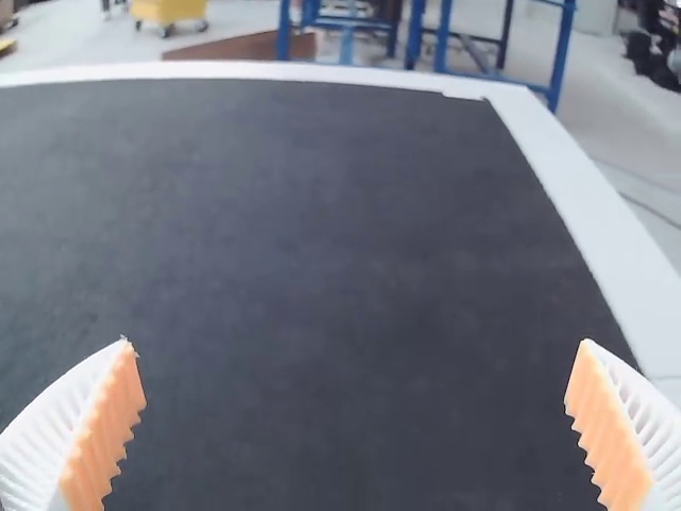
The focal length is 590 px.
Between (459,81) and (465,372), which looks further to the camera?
(459,81)

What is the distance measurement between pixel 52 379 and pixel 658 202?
117.57 inches

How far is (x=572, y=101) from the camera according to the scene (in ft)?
13.28

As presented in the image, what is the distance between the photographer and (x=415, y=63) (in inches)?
137.27

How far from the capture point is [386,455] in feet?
1.04

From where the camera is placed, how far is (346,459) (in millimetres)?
312

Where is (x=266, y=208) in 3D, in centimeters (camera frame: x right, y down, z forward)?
(-7.6, -5.6, 54.2)

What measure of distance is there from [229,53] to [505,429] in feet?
10.06

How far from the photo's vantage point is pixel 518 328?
0.42 m

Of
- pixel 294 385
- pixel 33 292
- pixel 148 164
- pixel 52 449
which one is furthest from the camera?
pixel 148 164

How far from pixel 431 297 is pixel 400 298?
0.03 m

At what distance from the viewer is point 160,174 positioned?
588 millimetres

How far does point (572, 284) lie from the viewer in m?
0.48

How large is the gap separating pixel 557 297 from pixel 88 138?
0.58 meters

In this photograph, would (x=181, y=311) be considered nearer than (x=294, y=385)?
No

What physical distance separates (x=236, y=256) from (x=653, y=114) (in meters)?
4.80

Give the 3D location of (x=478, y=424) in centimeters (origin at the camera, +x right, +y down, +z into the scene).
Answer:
(7.9, 9.5, 34.1)

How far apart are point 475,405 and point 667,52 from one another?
269.52 inches

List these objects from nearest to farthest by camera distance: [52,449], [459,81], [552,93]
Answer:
1. [52,449]
2. [459,81]
3. [552,93]

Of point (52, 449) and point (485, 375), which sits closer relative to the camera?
point (52, 449)

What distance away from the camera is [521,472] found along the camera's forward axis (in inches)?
12.15

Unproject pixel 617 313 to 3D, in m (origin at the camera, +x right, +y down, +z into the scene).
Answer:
(0.231, 0.039, 0.455)

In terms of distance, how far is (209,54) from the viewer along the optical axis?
2.93 meters
